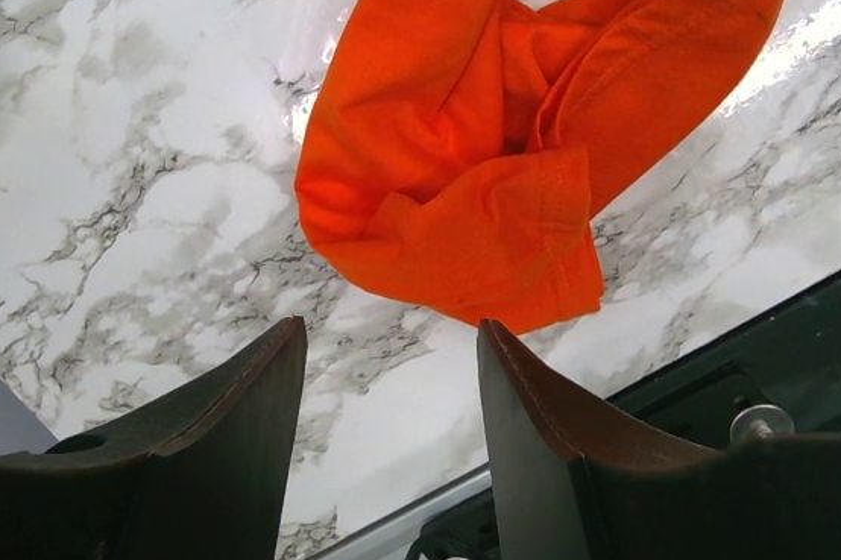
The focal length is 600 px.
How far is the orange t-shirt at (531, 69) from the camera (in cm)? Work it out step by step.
Physical size ~ 13.9 cm
Edges: (350, 20), (704, 116)
Size in pixels = sqrt((704 - 350)**2 + (116 - 20)**2) = 367 px
Depth = focal length * physical size / size in pixels = 600 * 13.9 / 367 = 22.7 cm
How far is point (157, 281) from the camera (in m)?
0.31
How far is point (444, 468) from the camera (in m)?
0.33
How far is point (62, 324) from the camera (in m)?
0.33
